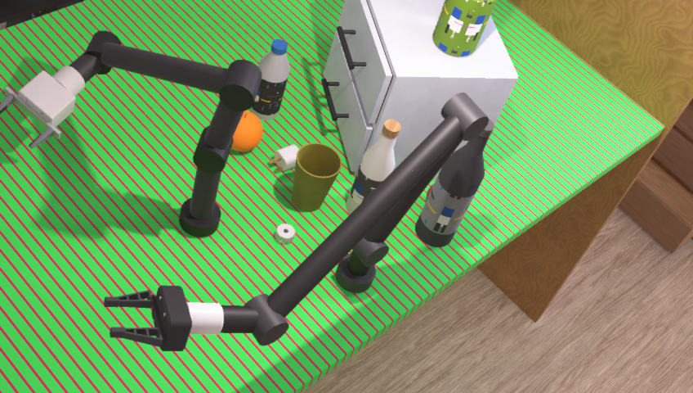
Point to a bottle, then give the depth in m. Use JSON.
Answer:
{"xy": [374, 165], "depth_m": 1.779}

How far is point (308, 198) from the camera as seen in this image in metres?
1.831

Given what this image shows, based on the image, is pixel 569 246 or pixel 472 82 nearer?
pixel 472 82

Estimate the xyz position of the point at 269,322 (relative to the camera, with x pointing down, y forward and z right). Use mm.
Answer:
(183, 1443, -113)

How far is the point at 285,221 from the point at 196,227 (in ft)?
0.588

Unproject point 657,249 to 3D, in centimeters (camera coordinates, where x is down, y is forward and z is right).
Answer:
(17.1, 320.5, 100.7)

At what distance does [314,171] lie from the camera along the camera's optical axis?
187.2 centimetres

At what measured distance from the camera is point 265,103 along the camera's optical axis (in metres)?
1.959

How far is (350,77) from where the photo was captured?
6.343ft

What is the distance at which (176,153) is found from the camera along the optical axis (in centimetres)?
188.3

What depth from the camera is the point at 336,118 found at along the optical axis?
193.4cm

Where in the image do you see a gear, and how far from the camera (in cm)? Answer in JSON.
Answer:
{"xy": [284, 233], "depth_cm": 179.7}

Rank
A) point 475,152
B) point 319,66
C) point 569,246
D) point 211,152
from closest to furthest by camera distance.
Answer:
point 211,152, point 475,152, point 319,66, point 569,246

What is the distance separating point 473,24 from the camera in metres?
1.743

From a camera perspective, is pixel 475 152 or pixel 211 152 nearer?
pixel 211 152

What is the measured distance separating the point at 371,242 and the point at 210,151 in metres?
0.315

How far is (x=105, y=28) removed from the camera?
2.057 meters

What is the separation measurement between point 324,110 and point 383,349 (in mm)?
897

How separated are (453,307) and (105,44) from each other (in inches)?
56.83
